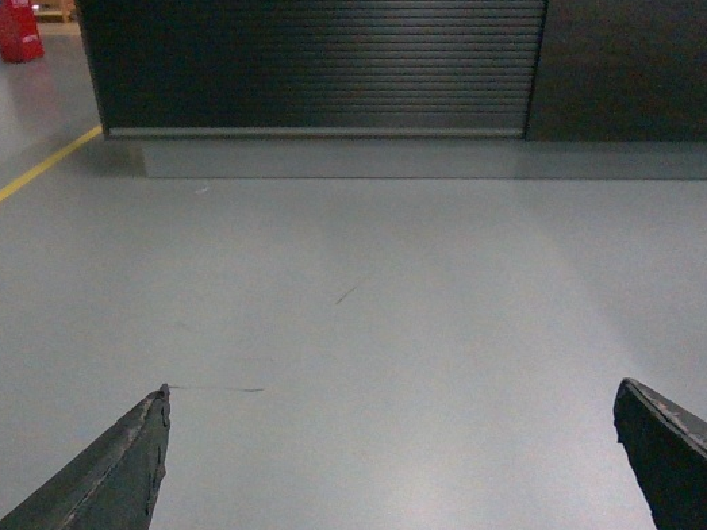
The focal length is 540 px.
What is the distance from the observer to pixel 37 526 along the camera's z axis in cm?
6.6

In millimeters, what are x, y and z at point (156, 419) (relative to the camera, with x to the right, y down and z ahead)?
(-34, 26, 91)

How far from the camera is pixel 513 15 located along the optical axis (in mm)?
1563

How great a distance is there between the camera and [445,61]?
5.231ft

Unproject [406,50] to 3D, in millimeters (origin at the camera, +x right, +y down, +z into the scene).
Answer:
(151, -618, 1587)

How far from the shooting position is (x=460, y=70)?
160.6cm

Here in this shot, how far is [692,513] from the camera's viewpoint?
0.259ft

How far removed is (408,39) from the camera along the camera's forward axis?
1587 millimetres

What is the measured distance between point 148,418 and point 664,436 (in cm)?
8.1

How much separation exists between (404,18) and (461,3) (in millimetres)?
161

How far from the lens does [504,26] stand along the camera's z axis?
1.572m

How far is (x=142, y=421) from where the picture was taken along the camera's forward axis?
3.39 inches

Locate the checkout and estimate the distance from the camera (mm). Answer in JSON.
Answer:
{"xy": [314, 41], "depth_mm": 1574}
